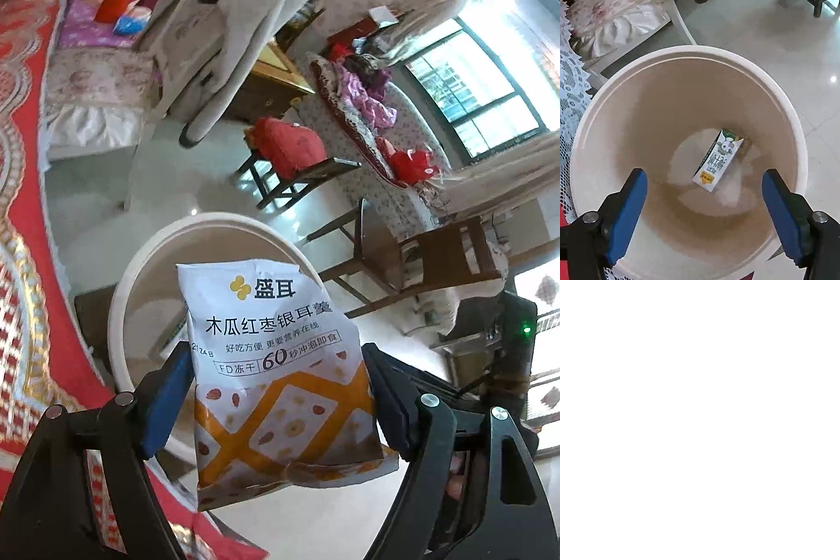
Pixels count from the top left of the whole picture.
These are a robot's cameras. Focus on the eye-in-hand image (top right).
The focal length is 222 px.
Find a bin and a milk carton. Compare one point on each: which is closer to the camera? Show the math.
Bin: pixel (789, 120), depth ≈ 19.1 cm
Milk carton: pixel (718, 161), depth ≈ 40.6 cm
Compare the depths: 19.1 < 40.6
Closer: bin
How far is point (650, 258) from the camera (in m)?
0.219
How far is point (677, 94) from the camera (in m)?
0.318
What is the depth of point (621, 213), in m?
0.078
